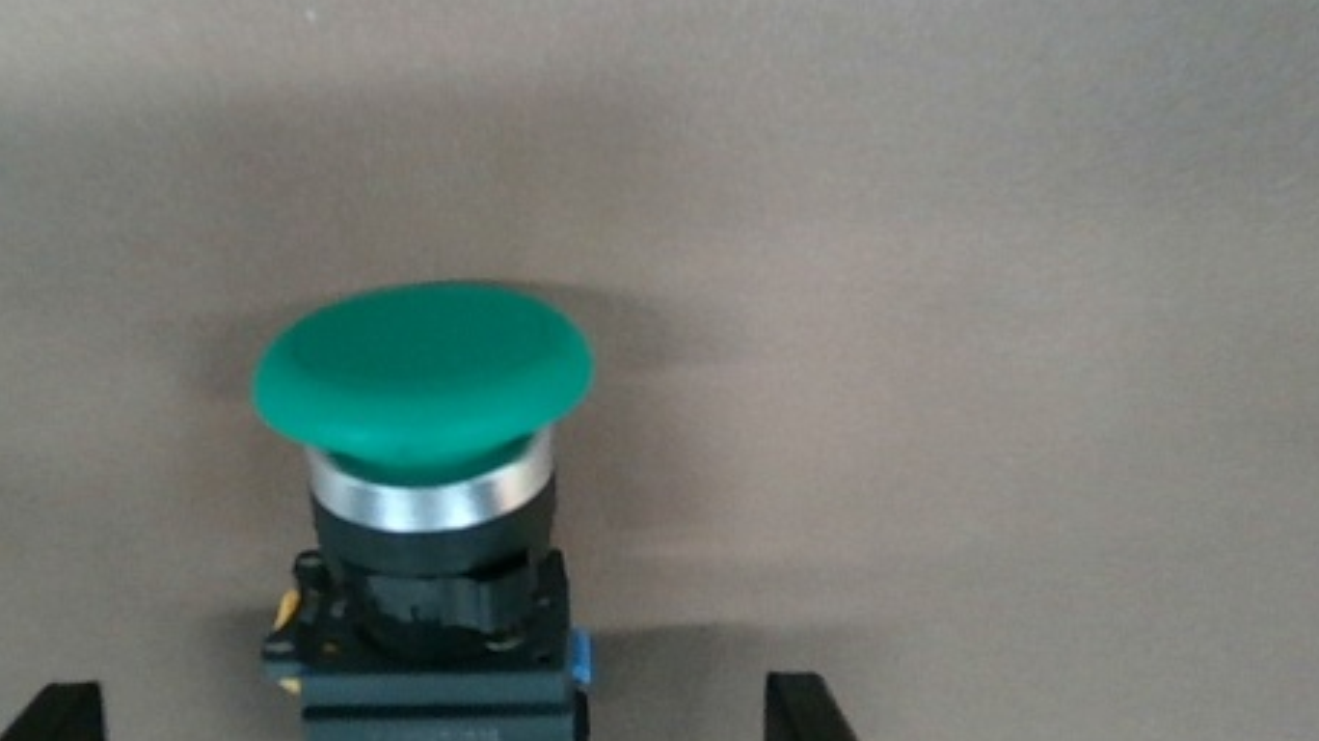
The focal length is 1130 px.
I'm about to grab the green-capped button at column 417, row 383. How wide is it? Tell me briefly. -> The green-capped button at column 417, row 383 measures 3.8 centimetres across.
